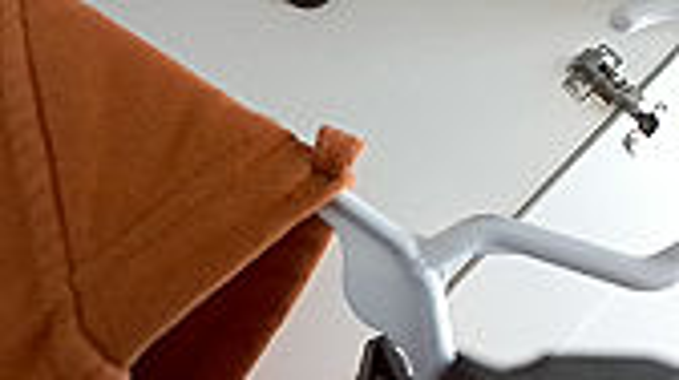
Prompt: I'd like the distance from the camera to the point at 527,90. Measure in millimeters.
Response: 275 mm.

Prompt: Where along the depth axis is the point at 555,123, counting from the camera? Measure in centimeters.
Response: 26.8 cm.

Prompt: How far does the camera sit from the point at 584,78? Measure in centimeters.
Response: 26.2 cm.

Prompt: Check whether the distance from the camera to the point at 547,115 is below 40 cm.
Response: Yes.

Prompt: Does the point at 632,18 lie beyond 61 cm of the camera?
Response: No.

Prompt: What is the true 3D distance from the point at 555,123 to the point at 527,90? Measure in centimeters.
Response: 3.2 cm.

